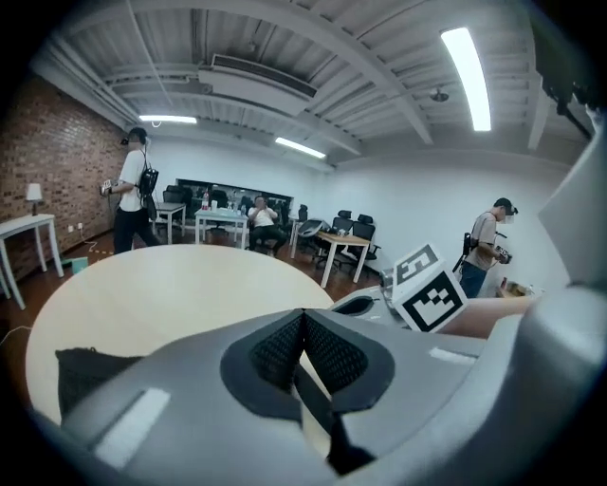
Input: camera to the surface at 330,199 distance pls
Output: 4.3 m.
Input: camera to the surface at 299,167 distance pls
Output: 4.4 m.
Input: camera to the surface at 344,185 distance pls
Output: 3.8 m.
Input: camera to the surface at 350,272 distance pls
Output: 2.8 m.
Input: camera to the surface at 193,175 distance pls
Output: 3.1 m.
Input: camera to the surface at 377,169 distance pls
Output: 2.9 m.
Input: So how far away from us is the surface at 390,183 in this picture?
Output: 2.6 m.
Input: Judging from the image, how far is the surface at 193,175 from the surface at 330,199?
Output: 4.0 m.
